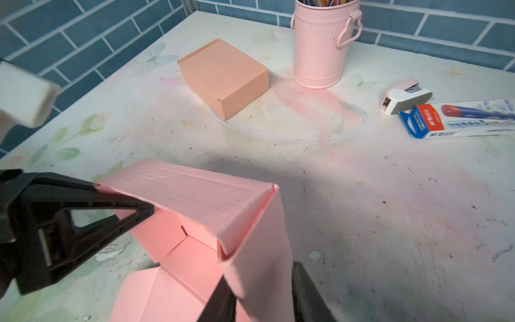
Operator: Report fingertip-to-box at pixel 226,77 range. Use a full sentence.
Robot: The distance from the fingertips to the box at pixel 226,77 is 11.9 in.
